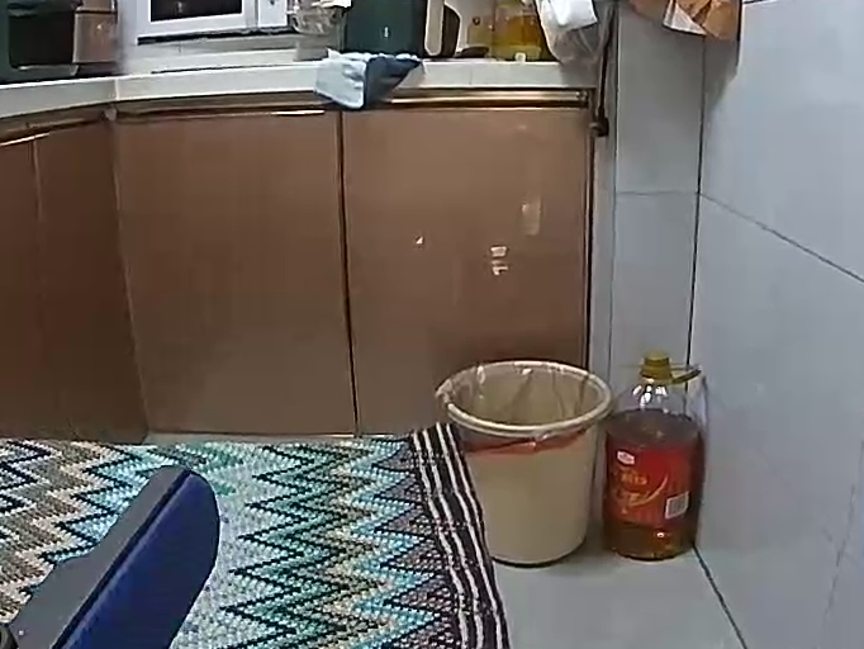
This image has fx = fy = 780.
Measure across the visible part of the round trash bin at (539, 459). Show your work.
Real size: about 34.4 cm
Edge pixels: (512, 360), (575, 547)
Size in pixels = sqrt((575 - 512)^2 + (547 - 360)^2) = 197 px
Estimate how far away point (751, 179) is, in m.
1.023
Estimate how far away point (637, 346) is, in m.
1.319
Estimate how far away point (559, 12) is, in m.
1.116
